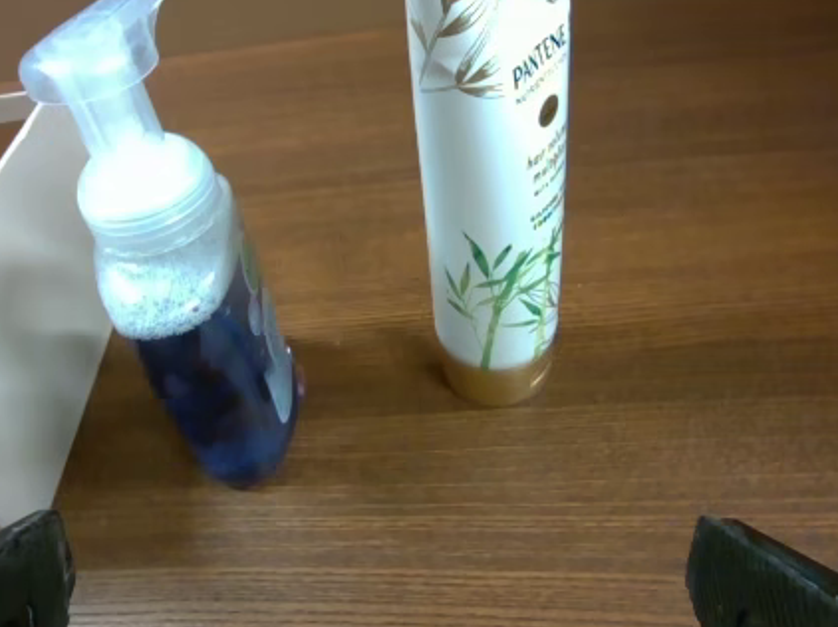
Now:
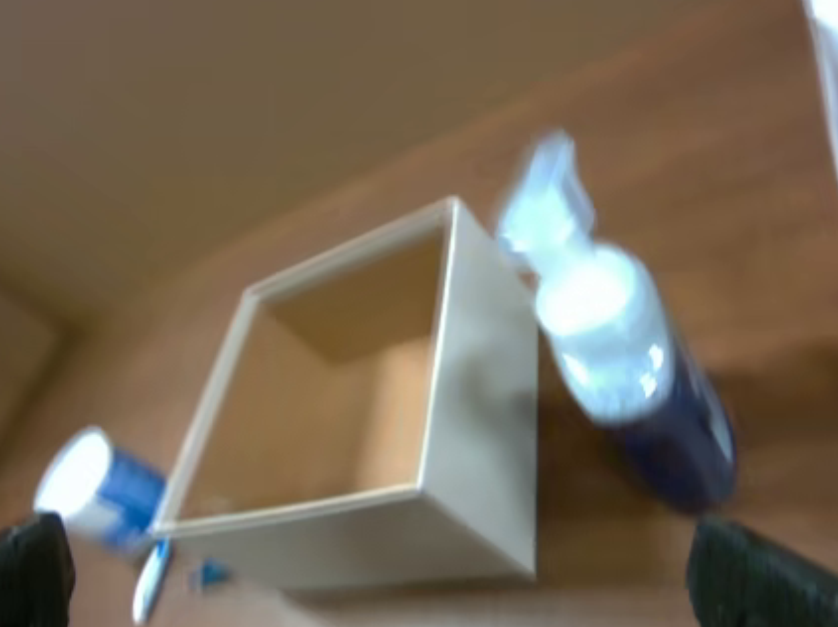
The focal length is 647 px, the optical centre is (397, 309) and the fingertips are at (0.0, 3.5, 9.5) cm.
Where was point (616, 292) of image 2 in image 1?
[175, 182]
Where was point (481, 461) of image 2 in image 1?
out of view
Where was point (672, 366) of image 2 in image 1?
[225, 281]
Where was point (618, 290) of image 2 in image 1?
[178, 180]
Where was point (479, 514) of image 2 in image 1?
out of view
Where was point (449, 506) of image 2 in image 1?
out of view
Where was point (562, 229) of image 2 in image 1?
[118, 77]
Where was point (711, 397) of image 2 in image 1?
[276, 346]
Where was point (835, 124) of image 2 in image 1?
[409, 7]
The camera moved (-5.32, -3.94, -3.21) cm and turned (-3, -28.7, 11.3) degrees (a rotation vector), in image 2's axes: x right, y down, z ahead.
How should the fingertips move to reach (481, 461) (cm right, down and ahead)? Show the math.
Same point in image 1: out of view, so can't triangulate
Estimated depth ~ 30.8 cm
Right of the camera = (x - centre x) * depth / focal length = (481 - 397) * 30.8 / 647 = 4.0 cm
Down from the camera = (y - centre y) * depth / focal length = (461 - 309) * 30.8 / 647 = 7.2 cm
From the fingertips = (right, down, depth) - fingertips = (4.0, 7.2, 30.8) - (0.0, 3.5, 9.5) = (4.0, 3.7, 21.3) cm
Would closing now pinch that exact spot? no
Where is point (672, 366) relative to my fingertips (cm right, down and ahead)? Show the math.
Same point in image 1: (225, 281)
Lens distortion: small
Corrected for the turn = (225, 281) rotated by (3, 28.7, -11.3) degrees = (548, 248)
Shift in x = 548 - 672 = -124 px
Pixels from centre = 548 - 397 = 151 px
Depth = (focal length * move right - pixels from centre * move ahead) / shift = (647 * (-5.32) - 151 * (-3.21)) / (-124) = (-3442.04 - (-484.71)) / (-124) = -2957.33 / (-124) = 23.8 cm
Right of the camera = (x - centre x) * depth / focal length = (672 - 397) * 23.8 / 647 = 10.1 cm
Down from the camera = (y - centre y) * depth / focal length = (366 - 309) * 23.8 / 647 = 2.1 cm
From the fingertips = (right, down, depth) - fingertips = (10.1, 2.1, 23.8) - (0.0, 3.5, 9.5) = (10.1, -1.4, 14.3) cm
Would closing now pinch that exact spot? no
